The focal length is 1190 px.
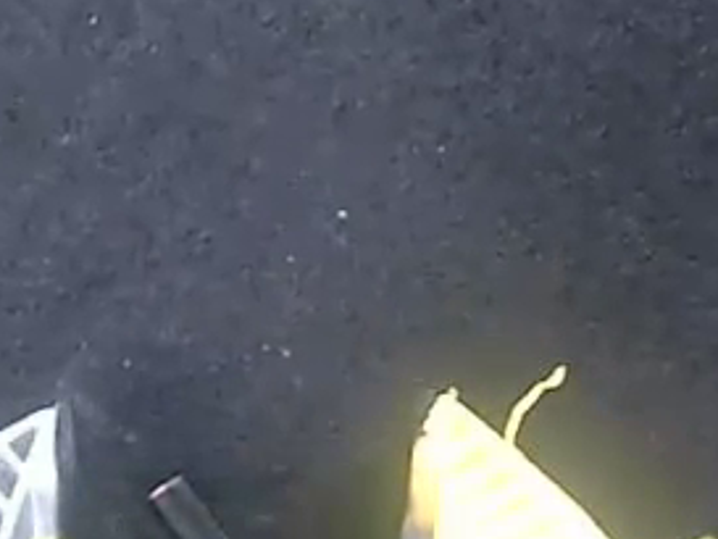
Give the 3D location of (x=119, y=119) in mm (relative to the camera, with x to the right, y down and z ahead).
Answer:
(-26, -16, 126)

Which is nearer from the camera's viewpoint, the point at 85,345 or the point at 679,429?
the point at 85,345

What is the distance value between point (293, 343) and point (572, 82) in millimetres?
43

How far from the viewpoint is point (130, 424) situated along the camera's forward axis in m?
0.13

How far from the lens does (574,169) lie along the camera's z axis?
0.463 ft

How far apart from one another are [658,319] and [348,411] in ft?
0.13

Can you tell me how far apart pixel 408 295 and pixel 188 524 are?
0.04m

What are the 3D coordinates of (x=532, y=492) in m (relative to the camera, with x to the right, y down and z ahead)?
(0.016, 0.021, 0.115)

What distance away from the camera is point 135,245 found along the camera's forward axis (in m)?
0.13

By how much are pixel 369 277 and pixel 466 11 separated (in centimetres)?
3.1

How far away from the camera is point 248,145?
5.14 inches

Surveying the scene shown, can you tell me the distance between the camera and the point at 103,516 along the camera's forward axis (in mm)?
131

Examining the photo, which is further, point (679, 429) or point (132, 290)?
point (679, 429)

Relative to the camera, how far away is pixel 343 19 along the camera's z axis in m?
0.13

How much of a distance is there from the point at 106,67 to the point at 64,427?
39mm

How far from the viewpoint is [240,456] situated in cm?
13.4

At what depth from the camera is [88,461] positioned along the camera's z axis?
12.9 centimetres

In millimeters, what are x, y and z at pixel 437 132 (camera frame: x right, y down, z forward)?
(9, -15, 136)

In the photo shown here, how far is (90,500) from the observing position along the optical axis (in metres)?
0.13
